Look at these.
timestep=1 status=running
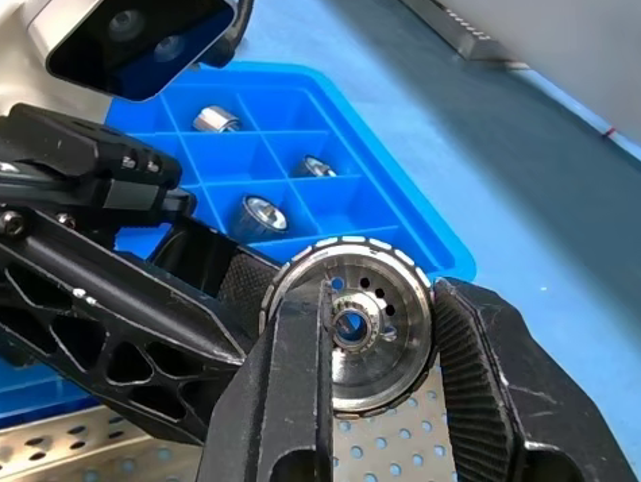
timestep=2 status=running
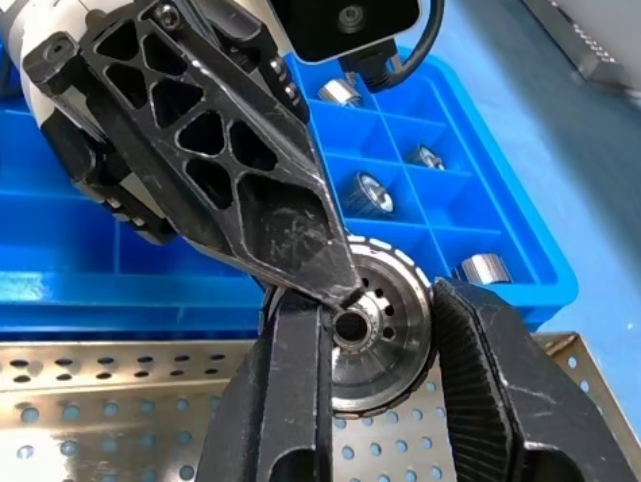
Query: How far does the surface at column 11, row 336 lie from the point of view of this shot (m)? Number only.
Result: 0.189
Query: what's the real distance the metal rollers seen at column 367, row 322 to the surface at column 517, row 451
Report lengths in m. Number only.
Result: 0.047
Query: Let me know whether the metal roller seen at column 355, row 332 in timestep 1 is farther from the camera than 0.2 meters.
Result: nope
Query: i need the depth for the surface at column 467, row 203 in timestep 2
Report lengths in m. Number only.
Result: 0.349
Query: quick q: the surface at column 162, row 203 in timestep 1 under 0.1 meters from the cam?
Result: nope
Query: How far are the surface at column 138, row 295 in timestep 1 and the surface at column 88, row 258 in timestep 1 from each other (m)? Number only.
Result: 0.014
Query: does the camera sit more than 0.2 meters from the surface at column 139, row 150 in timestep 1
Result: nope
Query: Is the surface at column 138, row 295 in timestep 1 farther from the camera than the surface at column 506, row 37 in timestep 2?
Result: nope
